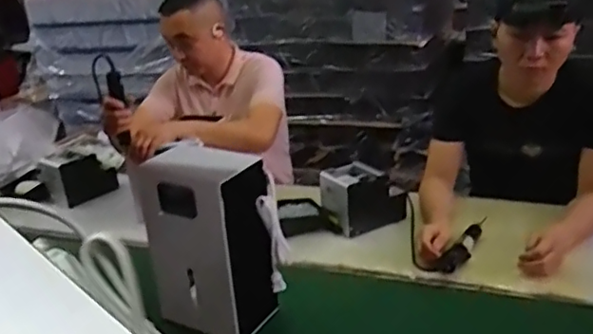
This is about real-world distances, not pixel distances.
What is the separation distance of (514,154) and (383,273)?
74.8 centimetres

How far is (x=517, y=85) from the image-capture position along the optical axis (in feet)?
4.46

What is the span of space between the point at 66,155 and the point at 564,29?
1524 mm

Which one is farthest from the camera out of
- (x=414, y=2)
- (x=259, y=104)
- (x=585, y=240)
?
(x=414, y=2)

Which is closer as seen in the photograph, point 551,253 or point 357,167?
point 551,253

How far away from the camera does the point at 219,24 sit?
1751mm

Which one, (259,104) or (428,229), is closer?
(428,229)

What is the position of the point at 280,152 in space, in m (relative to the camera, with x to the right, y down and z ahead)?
(-0.052, -0.049, 1.926)

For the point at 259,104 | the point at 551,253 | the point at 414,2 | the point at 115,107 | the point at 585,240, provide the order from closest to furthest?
the point at 551,253 → the point at 585,240 → the point at 115,107 → the point at 259,104 → the point at 414,2

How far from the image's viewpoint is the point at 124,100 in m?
1.53

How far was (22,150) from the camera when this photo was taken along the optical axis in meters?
1.92

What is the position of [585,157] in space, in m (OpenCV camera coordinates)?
(0.728, -0.025, 1.458)

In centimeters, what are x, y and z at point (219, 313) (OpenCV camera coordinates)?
(-15.5, 29.3, 115.8)

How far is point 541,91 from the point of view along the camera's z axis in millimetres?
1381

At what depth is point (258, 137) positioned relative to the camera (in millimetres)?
1692

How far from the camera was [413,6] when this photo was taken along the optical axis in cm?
281.0

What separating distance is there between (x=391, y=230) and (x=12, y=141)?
1.29 meters

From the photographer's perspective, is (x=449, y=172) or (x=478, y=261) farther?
(x=449, y=172)

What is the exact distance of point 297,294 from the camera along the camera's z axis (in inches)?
47.43

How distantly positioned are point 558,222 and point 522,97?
1.032 ft

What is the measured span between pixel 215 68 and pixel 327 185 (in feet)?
1.99

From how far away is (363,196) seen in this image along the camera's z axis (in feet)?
4.74

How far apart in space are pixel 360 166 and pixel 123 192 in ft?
2.75
